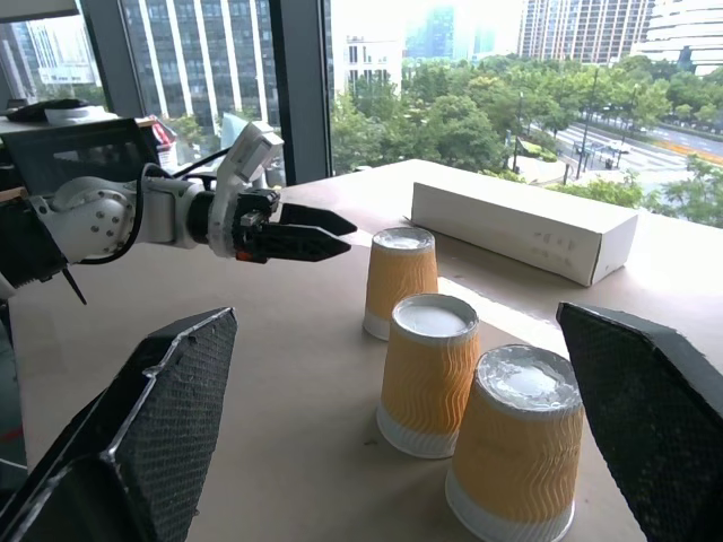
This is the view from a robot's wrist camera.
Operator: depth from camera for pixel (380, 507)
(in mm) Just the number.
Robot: 251
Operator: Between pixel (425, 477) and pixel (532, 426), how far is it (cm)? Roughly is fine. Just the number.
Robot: 9
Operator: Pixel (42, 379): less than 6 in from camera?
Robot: No
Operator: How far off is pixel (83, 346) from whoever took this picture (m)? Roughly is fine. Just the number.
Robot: 0.40
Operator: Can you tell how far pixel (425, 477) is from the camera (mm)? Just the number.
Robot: 268
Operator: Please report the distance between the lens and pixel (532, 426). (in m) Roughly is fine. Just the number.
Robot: 0.21
